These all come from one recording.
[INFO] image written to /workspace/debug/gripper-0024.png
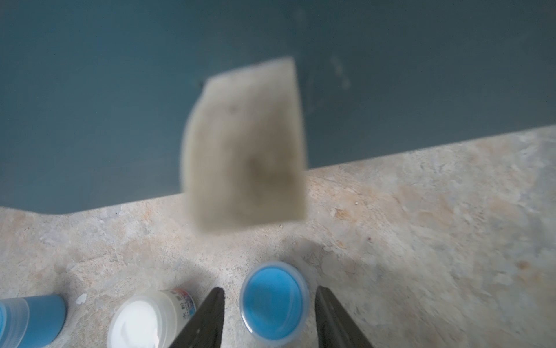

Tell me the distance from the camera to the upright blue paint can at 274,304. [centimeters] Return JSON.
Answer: {"result_cm": 8.9}
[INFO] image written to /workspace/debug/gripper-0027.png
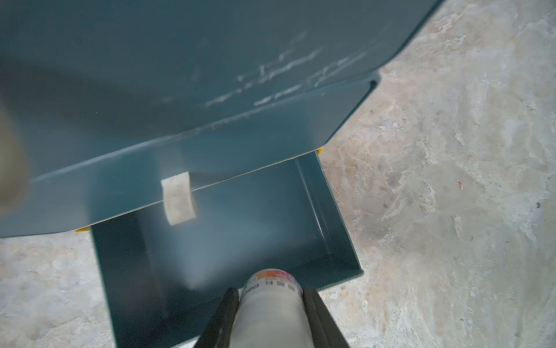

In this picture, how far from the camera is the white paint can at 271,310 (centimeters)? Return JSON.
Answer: {"result_cm": 7.1}
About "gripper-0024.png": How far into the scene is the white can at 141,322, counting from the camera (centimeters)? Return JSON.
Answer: {"result_cm": 10.1}
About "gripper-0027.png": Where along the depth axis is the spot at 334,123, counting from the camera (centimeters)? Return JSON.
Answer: {"result_cm": 9.5}
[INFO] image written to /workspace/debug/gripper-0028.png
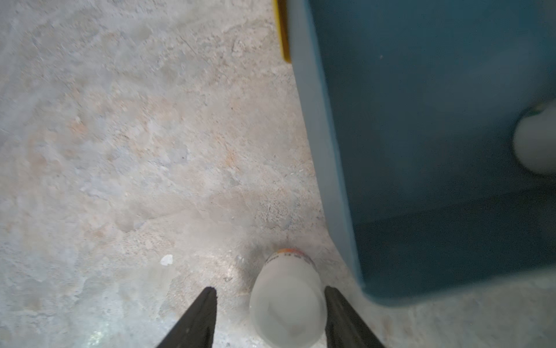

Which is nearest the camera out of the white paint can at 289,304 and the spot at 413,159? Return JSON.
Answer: {"result": "white paint can at 289,304"}
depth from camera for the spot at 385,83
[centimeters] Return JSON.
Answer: {"result_cm": 10.6}
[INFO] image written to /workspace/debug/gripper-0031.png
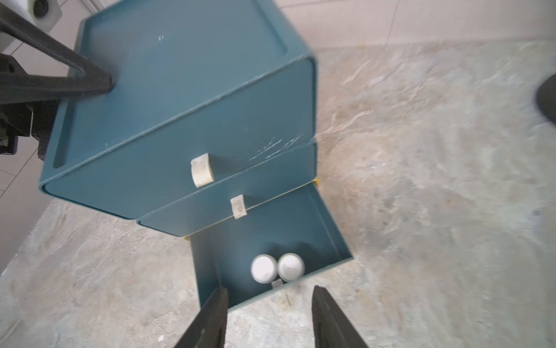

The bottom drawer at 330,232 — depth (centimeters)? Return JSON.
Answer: {"result_cm": 27.8}
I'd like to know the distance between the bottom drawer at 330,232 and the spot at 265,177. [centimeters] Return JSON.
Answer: {"result_cm": 14.1}
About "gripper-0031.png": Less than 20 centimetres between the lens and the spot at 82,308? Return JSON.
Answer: {"result": false}
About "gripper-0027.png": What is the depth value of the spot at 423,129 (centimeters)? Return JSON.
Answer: {"result_cm": 22.6}
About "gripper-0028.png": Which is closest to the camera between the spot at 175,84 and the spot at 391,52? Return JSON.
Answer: {"result": "spot at 391,52"}
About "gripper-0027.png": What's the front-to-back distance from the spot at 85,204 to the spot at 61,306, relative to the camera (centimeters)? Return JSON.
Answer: {"result_cm": 10.3}
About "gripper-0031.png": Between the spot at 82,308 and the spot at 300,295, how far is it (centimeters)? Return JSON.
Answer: {"result_cm": 37.4}
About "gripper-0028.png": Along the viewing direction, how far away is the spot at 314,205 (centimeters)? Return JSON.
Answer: {"result_cm": 11.5}
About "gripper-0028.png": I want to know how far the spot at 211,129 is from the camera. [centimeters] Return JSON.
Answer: {"result_cm": 12.6}
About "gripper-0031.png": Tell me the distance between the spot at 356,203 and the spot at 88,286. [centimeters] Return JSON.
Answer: {"result_cm": 48.0}
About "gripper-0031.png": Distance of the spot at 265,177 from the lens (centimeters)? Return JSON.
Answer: {"result_cm": 19.6}
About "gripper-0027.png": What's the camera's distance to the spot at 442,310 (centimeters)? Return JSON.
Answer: {"result_cm": 20.1}
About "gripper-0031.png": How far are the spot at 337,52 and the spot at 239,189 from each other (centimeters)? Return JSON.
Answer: {"result_cm": 39.6}
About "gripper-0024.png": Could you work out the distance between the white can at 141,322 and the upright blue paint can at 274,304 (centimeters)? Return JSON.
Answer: {"result_cm": 7.1}
